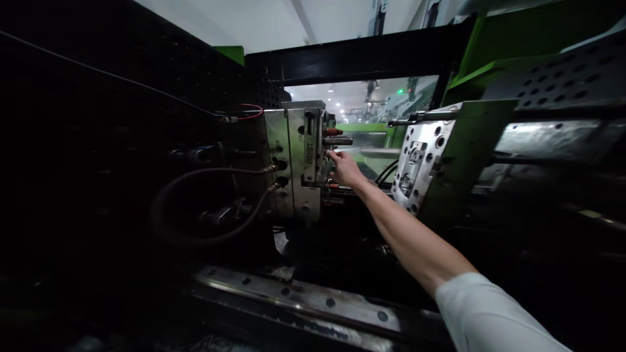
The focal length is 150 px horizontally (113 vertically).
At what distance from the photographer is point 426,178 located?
12.06 inches

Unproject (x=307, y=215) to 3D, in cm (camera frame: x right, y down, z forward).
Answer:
(-1.0, 13.5, 41.2)

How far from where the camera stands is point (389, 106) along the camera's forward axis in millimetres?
2920

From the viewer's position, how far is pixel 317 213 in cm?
39.0

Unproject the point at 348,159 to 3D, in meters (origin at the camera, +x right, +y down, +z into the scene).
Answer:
(0.091, -0.056, 0.368)

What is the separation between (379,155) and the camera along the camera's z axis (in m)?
1.20

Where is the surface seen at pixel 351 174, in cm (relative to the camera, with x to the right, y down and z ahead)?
(9.0, -0.7, 33.3)

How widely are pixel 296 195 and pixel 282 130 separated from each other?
0.20m

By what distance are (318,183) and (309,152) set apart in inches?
4.47

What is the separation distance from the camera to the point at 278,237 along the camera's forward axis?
1872 mm

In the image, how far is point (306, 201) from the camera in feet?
1.26

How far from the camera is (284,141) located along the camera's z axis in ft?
1.06

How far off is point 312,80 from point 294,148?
35.78 inches

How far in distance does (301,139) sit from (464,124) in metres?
0.27

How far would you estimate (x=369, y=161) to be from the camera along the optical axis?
5.105ft

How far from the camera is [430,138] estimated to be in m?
0.31
